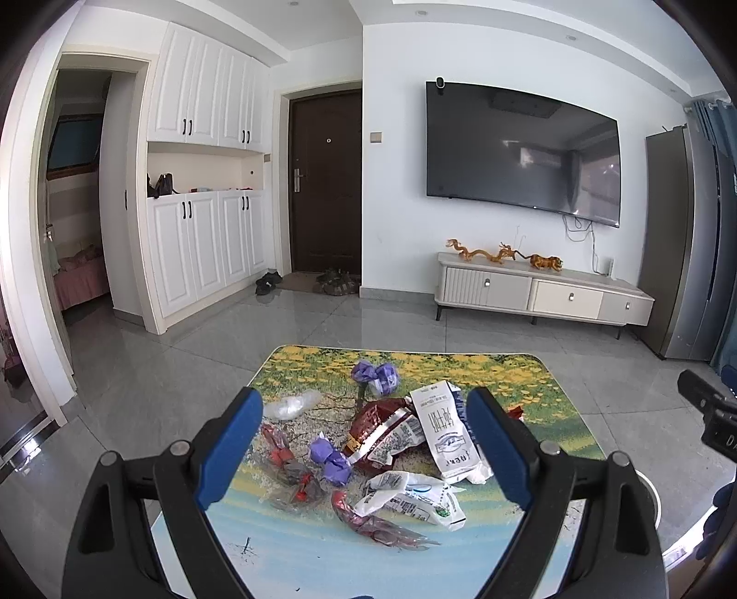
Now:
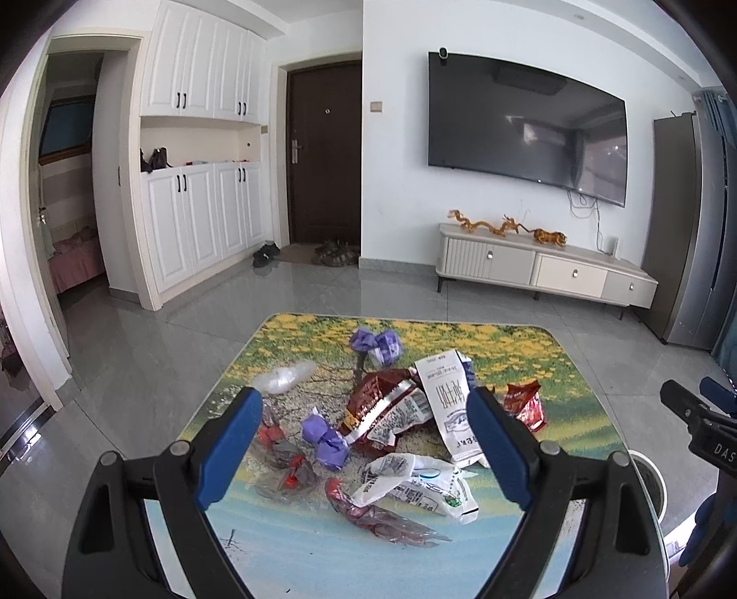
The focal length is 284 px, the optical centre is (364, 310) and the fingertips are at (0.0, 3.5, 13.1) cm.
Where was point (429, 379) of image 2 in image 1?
[422, 407]
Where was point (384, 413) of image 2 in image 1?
[383, 436]
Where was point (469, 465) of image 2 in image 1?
[458, 481]
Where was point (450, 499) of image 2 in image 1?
[440, 510]
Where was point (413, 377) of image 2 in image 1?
[409, 405]
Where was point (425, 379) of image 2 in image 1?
[419, 407]
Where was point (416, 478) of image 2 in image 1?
[409, 492]
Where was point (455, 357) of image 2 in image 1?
[445, 388]
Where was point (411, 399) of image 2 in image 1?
[406, 424]
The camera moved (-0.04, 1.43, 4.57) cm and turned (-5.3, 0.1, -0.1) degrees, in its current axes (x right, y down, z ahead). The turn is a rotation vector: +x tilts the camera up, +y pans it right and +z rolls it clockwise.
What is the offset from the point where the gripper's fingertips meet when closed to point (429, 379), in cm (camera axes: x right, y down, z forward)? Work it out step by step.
In image 1: (422, 407)
Lens distortion: small
Without the rotation = (422, 407) rotated by (5.3, -0.1, 0.1) degrees = (420, 379)
Disparity in x = 420 - 429 = -9 px, too small to triangulate
Depth by eye ≈ 31.8 cm
Right of the camera ≈ 7.5 cm
Down from the camera ≈ 8.0 cm
From the fingertips = (right, down, depth) - fingertips = (7.5, 8.0, 31.8) - (0.0, 3.5, 13.1) = (7.5, 4.5, 18.7) cm
Between the fingers? no
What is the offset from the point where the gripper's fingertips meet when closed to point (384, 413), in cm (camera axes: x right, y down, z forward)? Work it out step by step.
In image 1: (383, 436)
Lens distortion: small
Without the rotation = (383, 436) rotated by (5.3, -0.1, 0.1) degrees = (382, 406)
Disparity in y = 406 - 413 = -7 px, too small to triangulate
Depth by eye ≈ 31.4 cm
Right of the camera ≈ 2.3 cm
Down from the camera ≈ 11.9 cm
From the fingertips = (right, down, depth) - fingertips = (2.3, 11.9, 31.4) - (0.0, 3.5, 13.1) = (2.3, 8.4, 18.3) cm
Between the fingers? no
